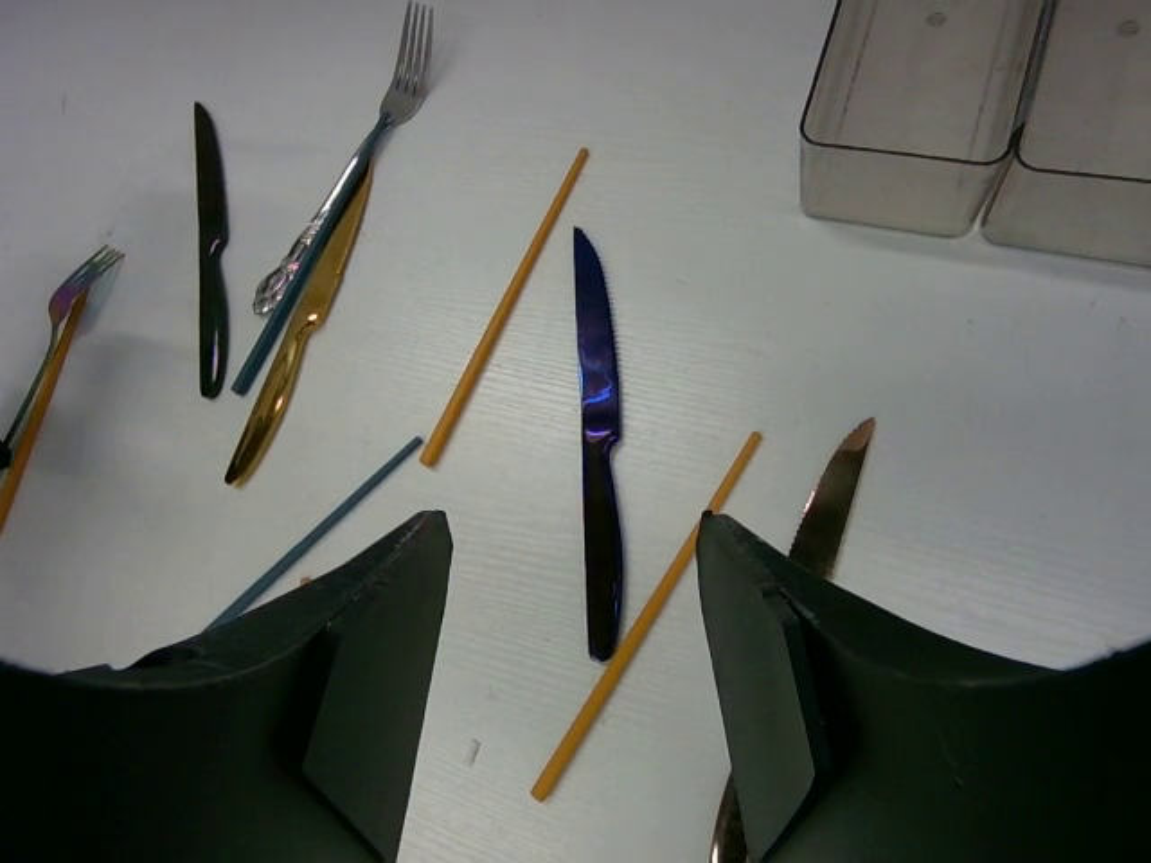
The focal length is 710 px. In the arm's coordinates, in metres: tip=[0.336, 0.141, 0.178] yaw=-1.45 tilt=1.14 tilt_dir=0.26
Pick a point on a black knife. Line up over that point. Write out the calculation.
Black knife: at (211, 241)
Where the gripper would land: (685, 576)
Error right in the picture ≈ -0.285 m
Error up in the picture ≈ 0.208 m
Picture right, in the arm's axes = (cos(yaw), sin(yaw)) = (cos(-1.45), sin(-1.45)) = (0.121, -0.993)
Picture up, in the arm's axes = (-sin(yaw), cos(yaw)) = (0.993, 0.121)
Move = error right × picture right + error up × picture up = -0.285 × (0.121, -0.993) + 0.208 × (0.993, 0.121) = (0.172, 0.308) m
New position = tip + move = (0.336, 0.141) + (0.172, 0.308) = (0.508, 0.449) m
Length of the move = √(0.172² + 0.308²) = 0.353 m
Lined up already (within 0.02 m)? 0.353 ≥ 0.02, so no
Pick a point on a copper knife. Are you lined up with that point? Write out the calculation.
Copper knife: at (833, 495)
Where the gripper would land: (685, 576)
Error right in the picture ≈ 0.064 m
Error up in the picture ≈ 0.032 m
Picture right, in the arm's axes = (cos(yaw), sin(yaw)) = (cos(-1.45), sin(-1.45)) = (0.121, -0.993)
Picture up, in the arm's axes = (-sin(yaw), cos(yaw)) = (0.993, 0.121)
Move = error right × picture right + error up × picture up = 0.064 × (0.121, -0.993) + 0.032 × (0.993, 0.121) = (0.040, -0.060) m
New position = tip + move = (0.336, 0.141) + (0.040, -0.060) = (0.376, 0.081) m
Length of the move = √(0.040² + (-0.060)²) = 0.072 m
Lined up (within 0.02 m)? 0.072 ≥ 0.02, so no
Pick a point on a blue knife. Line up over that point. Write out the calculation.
Blue knife: at (594, 414)
Where the gripper would land: (685, 576)
Error right in the picture ≈ -0.040 m
Error up in the picture ≈ 0.076 m
Picture right, in the arm's axes = (cos(yaw), sin(yaw)) = (cos(-1.45), sin(-1.45)) = (0.121, -0.993)
Picture up, in the arm's axes = (-sin(yaw), cos(yaw)) = (0.993, 0.121)
Move = error right × picture right + error up × picture up = -0.040 × (0.121, -0.993) + 0.076 × (0.993, 0.121) = (0.071, 0.049) m
New position = tip + move = (0.336, 0.141) + (0.071, 0.049) = (0.407, 0.190) m
Length of the move = √(0.071² + 0.049²) = 0.086 m
Lined up already (within 0.02 m)? 0.086 ≥ 0.02, so no
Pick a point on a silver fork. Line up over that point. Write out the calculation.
Silver fork: at (353, 173)
Where the gripper would land: (685, 576)
Error right in the picture ≈ -0.184 m
Error up in the picture ≈ 0.235 m
Picture right, in the arm's axes = (cos(yaw), sin(yaw)) = (cos(-1.45), sin(-1.45)) = (0.121, -0.993)
Picture up, in the arm's axes = (-sin(yaw), cos(yaw)) = (0.993, 0.121)
Move = error right × picture right + error up × picture up = -0.184 × (0.121, -0.993) + 0.235 × (0.993, 0.121) = (0.211, 0.211) m
New position = tip + move = (0.336, 0.141) + (0.211, 0.211) = (0.547, 0.352) m
Length of the move = √(0.211² + 0.211²) = 0.298 m
Lined up already (within 0.02 m)? 0.298 ≥ 0.02, so no
